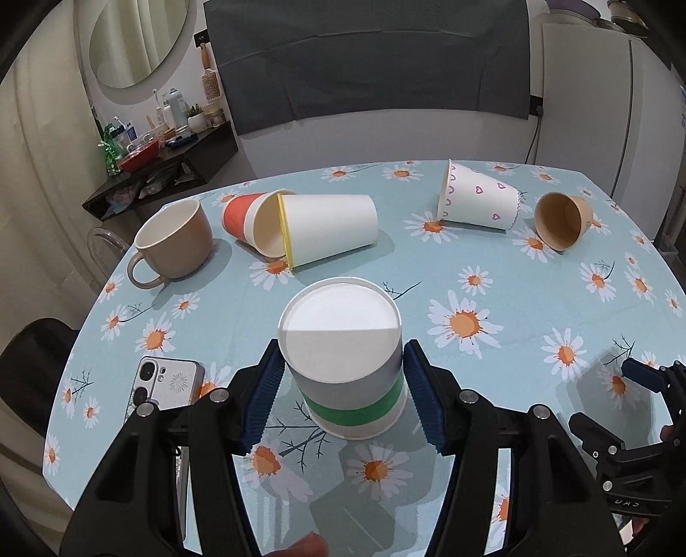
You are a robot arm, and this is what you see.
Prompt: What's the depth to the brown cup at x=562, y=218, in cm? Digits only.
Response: 25.1

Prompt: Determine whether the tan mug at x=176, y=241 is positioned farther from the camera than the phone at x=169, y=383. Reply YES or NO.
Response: YES

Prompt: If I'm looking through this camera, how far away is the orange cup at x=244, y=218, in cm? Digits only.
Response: 25.5

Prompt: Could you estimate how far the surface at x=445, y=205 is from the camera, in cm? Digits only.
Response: 25.8

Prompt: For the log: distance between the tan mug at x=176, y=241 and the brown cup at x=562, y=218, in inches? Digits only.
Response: 18.5

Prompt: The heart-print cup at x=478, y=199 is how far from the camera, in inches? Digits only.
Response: 9.6

